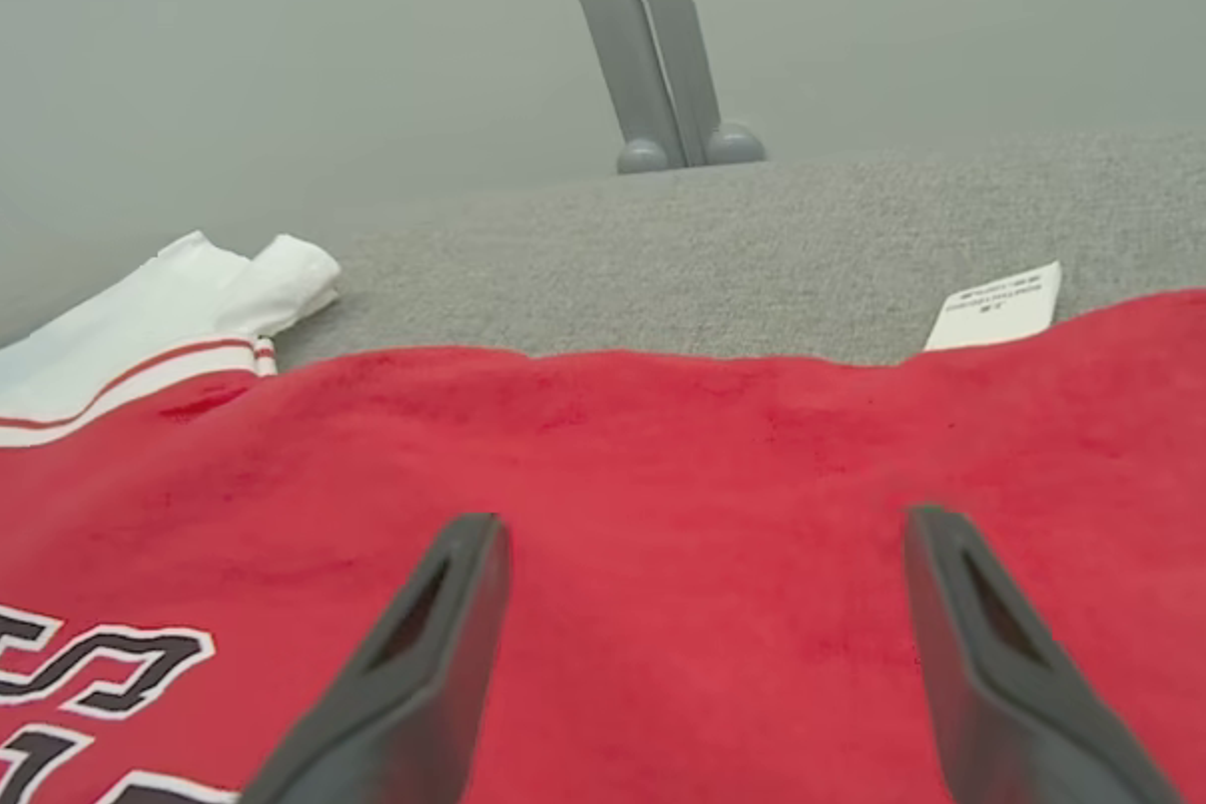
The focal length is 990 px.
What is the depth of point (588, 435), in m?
0.220
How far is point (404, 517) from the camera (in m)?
0.211
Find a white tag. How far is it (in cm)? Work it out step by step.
Pixel: (993, 312)
Opposite edges: (930, 332), (1054, 295)
Apparent size = sqrt((1054 - 930)^2 + (332 - 295)^2) = 129 px
Real size ≈ 2.9 cm
Depth = focal length * real size / apparent size = 990 * 2.9 / 129 = 22.3 cm
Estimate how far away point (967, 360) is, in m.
0.205
